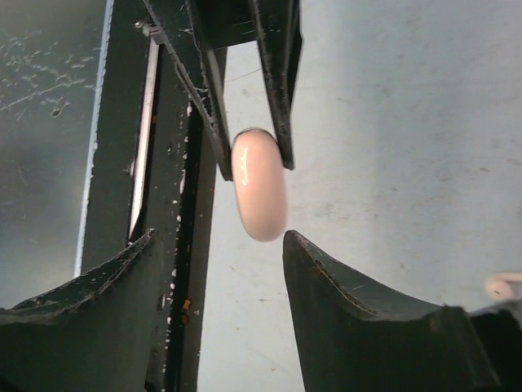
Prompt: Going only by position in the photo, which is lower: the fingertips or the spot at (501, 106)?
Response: the fingertips

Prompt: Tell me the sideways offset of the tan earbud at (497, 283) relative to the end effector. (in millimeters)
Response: 192 right

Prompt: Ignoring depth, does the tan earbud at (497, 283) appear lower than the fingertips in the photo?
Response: yes

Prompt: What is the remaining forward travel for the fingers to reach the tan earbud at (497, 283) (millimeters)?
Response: 25

